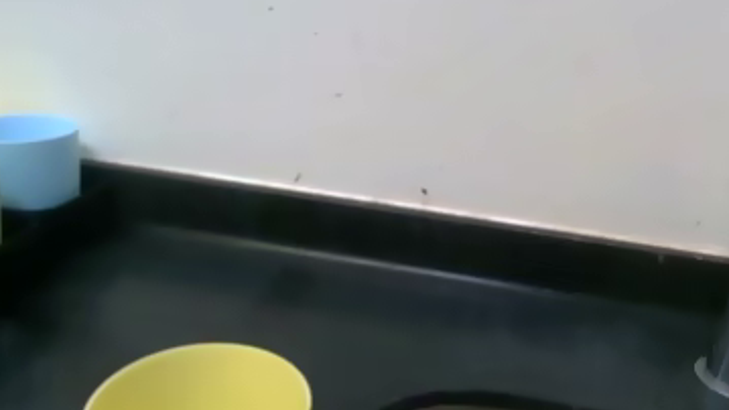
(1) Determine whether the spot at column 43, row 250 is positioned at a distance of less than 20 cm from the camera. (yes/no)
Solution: no
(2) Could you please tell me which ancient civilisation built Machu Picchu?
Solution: The Inca civilisation
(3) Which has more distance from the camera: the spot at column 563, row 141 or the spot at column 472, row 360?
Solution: the spot at column 563, row 141
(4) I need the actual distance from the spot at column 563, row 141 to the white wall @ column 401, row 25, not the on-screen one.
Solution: 14.1 cm
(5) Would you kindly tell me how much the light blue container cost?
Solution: I'm afraid the price can't be told from the photo.
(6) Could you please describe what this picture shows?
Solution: A slightly blurry view of a dark surface against a pale wall with small dark marks, with a light blue cup-like container at the left, part of a yellow rounded object at the bottom, and a partly visible translucent item at the right edge.
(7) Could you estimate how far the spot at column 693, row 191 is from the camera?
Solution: 46.2 cm
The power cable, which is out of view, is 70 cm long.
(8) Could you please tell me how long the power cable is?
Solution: The power cable is 70 cm long.
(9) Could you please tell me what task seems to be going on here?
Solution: Unclear, possibly handling cups or containers
